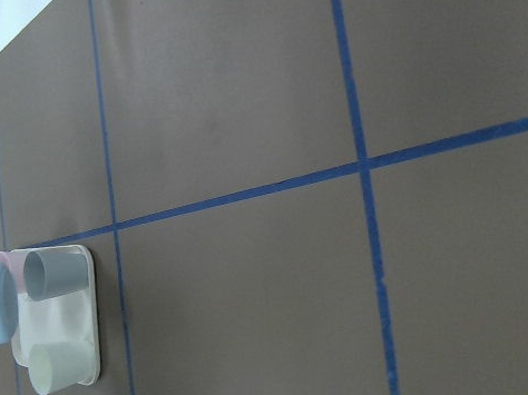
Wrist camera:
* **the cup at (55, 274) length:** 99 mm
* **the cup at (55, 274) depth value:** 745 mm
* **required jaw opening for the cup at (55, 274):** 68 mm
